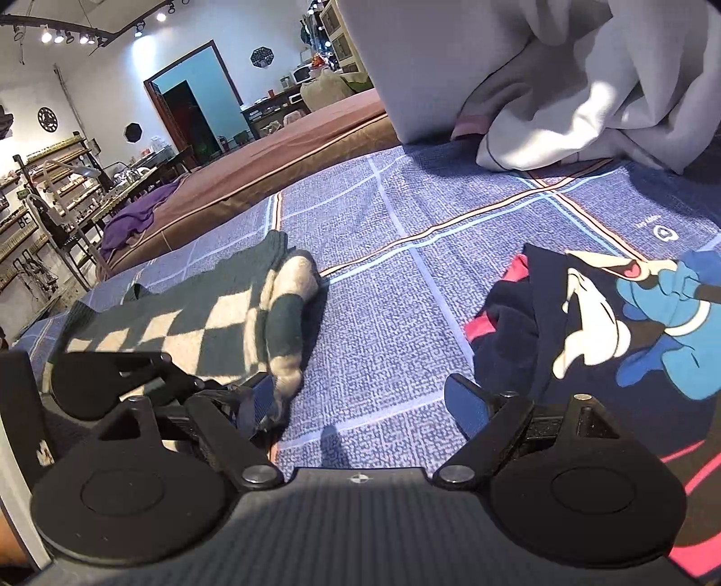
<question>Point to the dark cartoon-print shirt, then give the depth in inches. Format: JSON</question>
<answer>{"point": [609, 325], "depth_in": 6.2}</answer>
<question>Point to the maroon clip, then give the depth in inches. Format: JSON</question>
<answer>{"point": null, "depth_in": null}</answer>
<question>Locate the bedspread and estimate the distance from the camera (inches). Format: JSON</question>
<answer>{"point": [383, 316], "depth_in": 8.9}</answer>
